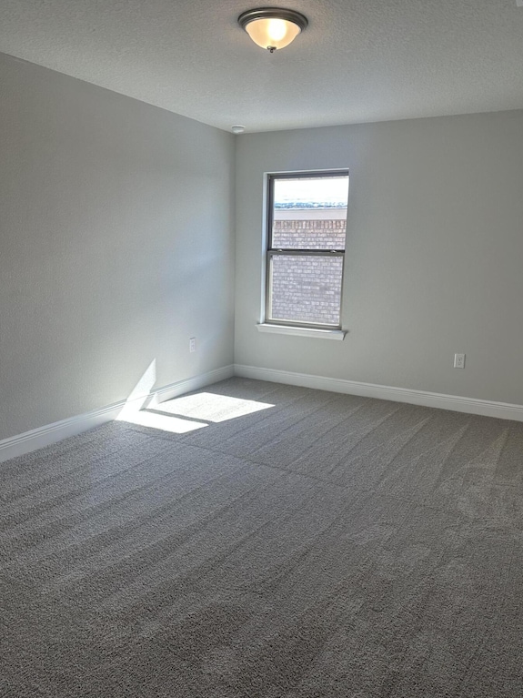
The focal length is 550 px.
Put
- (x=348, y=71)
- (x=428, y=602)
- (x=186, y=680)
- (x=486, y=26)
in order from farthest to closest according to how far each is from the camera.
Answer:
(x=348, y=71)
(x=486, y=26)
(x=428, y=602)
(x=186, y=680)

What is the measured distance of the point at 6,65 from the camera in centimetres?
306

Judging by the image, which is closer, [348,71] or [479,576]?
[479,576]

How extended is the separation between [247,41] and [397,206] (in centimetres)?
218

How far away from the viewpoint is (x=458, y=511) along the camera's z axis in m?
2.82

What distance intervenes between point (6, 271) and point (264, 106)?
218 centimetres

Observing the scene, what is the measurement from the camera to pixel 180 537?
99.3 inches

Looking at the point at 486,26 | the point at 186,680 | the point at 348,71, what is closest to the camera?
the point at 186,680

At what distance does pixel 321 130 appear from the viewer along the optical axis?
15.5 feet

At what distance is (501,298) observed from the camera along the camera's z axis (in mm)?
4212

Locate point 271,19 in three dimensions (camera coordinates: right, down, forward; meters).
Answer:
(0.04, -1.44, 2.39)

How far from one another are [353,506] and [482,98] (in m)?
2.84

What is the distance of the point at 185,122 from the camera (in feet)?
14.6

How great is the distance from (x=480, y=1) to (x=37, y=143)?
2488mm

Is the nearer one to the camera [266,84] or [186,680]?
[186,680]

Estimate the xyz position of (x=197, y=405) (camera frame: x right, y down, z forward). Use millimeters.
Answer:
(-529, 468, 4538)

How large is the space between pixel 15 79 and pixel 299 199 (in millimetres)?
2608

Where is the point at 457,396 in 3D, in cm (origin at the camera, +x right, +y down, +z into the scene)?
(161, 39, 450)

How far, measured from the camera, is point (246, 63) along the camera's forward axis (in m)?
3.06

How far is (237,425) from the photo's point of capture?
13.3 ft

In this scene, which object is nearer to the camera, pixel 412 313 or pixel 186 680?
pixel 186 680

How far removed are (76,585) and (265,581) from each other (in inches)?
29.4

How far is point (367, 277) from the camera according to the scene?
187 inches
